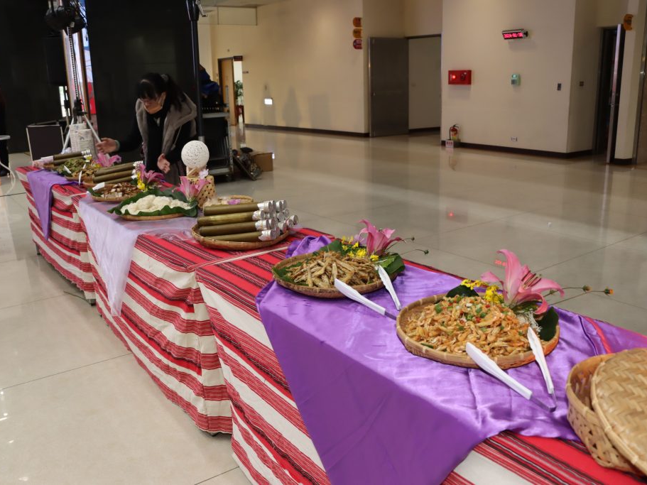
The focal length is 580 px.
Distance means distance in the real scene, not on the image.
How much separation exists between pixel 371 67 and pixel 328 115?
1.97 m

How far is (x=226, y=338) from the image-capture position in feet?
6.98

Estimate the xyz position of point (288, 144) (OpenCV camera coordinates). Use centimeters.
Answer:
(-83, -234, 1380)

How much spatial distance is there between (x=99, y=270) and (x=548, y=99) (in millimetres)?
8892

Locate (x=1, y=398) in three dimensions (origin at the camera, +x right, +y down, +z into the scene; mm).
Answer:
(-1555, 755, 2808)

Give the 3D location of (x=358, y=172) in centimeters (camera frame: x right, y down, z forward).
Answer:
(57, -114, 944)

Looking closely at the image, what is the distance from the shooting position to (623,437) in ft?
3.19

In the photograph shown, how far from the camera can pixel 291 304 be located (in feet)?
5.75

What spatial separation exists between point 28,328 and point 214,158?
18.0ft

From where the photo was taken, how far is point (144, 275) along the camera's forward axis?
2.68 m

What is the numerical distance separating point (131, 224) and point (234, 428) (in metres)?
1.22

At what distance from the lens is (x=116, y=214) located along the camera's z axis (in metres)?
3.06

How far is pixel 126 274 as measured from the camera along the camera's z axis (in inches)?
113

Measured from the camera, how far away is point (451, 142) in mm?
11889

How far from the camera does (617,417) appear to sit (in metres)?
0.99

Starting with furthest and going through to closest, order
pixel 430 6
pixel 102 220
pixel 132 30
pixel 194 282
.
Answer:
pixel 430 6 > pixel 132 30 > pixel 102 220 > pixel 194 282

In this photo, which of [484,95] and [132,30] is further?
[484,95]

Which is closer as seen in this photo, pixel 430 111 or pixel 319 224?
pixel 319 224

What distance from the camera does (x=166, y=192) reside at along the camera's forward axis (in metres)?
3.15

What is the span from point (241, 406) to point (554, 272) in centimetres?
303

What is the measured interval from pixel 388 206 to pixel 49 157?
12.0 feet

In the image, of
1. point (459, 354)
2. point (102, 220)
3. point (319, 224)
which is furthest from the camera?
point (319, 224)

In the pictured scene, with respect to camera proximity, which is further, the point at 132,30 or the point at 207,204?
the point at 132,30
